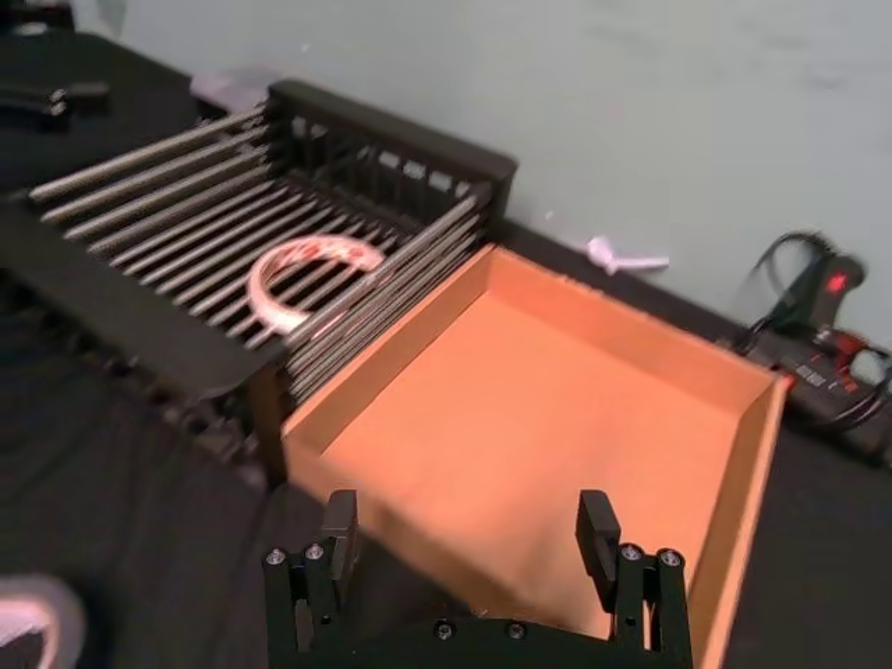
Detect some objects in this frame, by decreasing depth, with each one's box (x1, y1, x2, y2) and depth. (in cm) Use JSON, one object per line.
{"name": "red white tape roll", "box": [247, 236, 385, 334], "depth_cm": 38.5}
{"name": "black metal dish rack", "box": [0, 81, 517, 484], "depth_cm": 38.0}
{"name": "orange cardboard box", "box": [284, 247, 785, 669], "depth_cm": 30.9}

